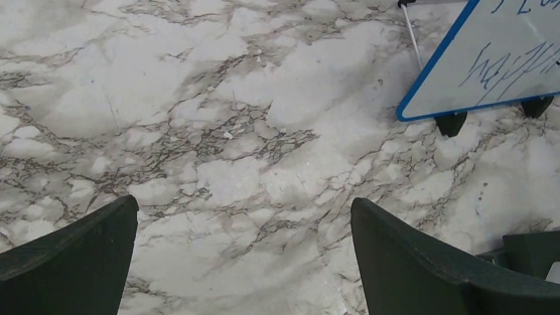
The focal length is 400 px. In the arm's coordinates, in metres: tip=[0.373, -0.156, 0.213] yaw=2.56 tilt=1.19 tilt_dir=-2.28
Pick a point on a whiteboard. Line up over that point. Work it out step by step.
Whiteboard: at (516, 28)
Going straight down, the gripper lands at: (182, 246)
Error right in the picture: about 0.259 m
Error up in the picture: about 0.178 m
Picture right, in the arm's axes = (cos(yaw), sin(yaw)) = (cos(2.56), sin(2.56)) = (-0.836, 0.549)
Picture up, in the arm's axes = (-sin(yaw), cos(yaw)) = (-0.549, -0.836)
Move = error right * picture right + error up * picture up = 0.259 * (-0.836, 0.549) + 0.178 * (-0.549, -0.836) = (-0.314, -0.007) m
Goal = tip + move = (0.373, -0.156) + (-0.314, -0.007) = (0.059, -0.163) m
Length of the move = sqrt((-0.314)^2 + (-0.007)^2) = 0.314 m
Already lined up (within 0.02 m)? 0.314 >= 0.02, so no
